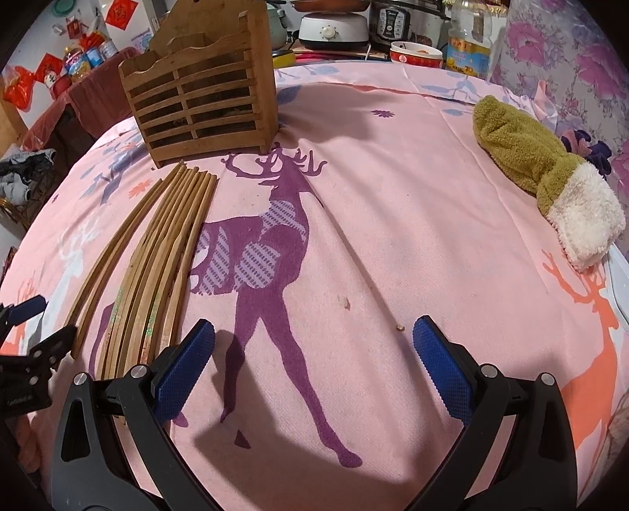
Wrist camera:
- pixel <375, 268> camera depth: 5.0 inches
- measured depth of pixel <195, 126>: 7.4 inches
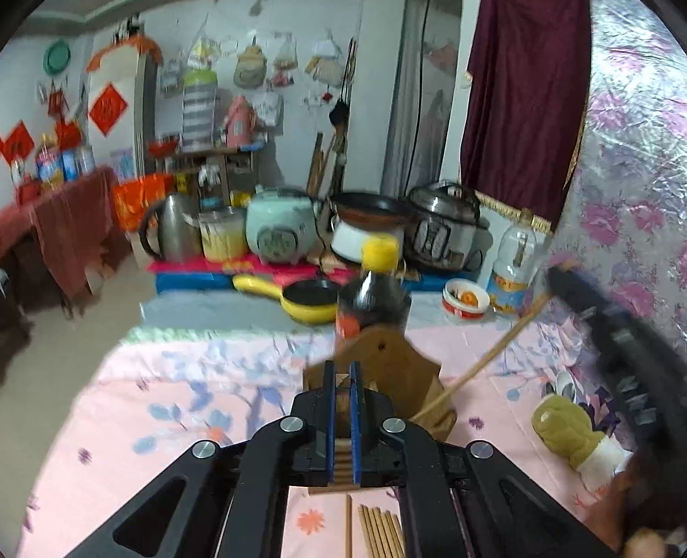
- pixel <196, 262> camera depth: 32.1 inches
- measured depth of pixel <503, 429>: 13.4 inches
